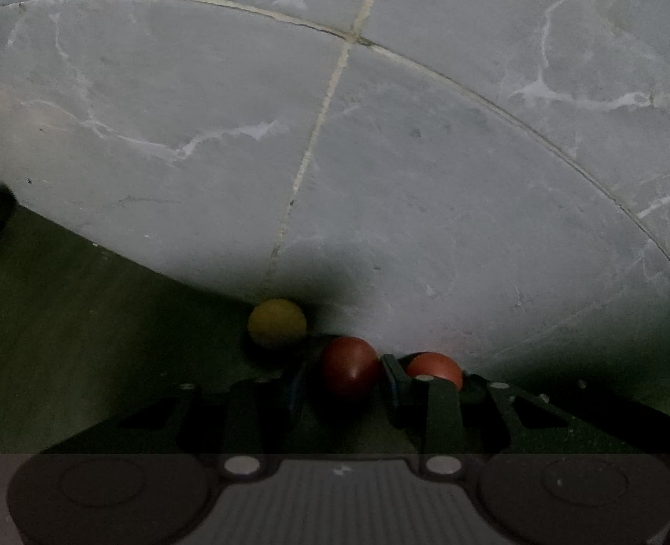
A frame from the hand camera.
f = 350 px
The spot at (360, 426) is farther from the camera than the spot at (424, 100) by 8 centimetres.
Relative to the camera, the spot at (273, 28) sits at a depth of 7 centimetres.
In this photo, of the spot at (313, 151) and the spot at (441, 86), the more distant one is the spot at (313, 151).
